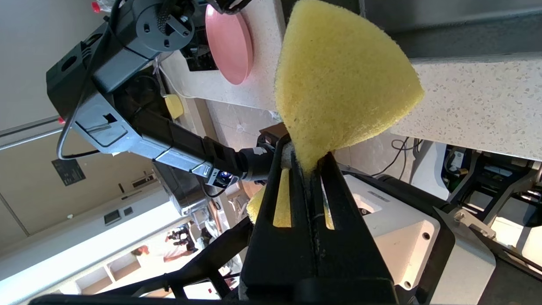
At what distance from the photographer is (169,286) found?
353 millimetres

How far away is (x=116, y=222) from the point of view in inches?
123.76

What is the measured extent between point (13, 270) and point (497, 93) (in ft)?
12.402

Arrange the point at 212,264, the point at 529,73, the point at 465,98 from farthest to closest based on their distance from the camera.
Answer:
the point at 212,264
the point at 465,98
the point at 529,73

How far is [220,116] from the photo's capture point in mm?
3463

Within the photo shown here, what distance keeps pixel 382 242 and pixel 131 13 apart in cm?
41.5

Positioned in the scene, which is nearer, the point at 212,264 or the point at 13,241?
the point at 212,264

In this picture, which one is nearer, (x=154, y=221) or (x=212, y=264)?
(x=212, y=264)

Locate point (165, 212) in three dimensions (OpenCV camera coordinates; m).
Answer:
(-1.253, 0.717, 3.402)

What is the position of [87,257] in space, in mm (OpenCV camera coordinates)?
(-1973, 1128, 3053)

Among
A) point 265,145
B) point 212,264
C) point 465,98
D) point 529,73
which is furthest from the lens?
point 265,145

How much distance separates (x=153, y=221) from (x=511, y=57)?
3.594m

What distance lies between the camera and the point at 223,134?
3.569 meters

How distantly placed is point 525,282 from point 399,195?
198mm

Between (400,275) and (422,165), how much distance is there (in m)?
0.774

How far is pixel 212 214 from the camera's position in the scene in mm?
1713

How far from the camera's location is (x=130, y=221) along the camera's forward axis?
3.178 metres

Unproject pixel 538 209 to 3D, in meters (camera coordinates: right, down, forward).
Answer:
(0.874, 0.186, 0.909)

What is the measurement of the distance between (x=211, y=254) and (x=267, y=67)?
40.8 cm

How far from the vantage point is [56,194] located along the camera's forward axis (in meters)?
2.999

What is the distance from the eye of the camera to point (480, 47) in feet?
1.059

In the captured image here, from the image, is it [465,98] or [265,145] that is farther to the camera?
[265,145]

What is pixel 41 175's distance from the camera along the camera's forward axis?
9.402 ft
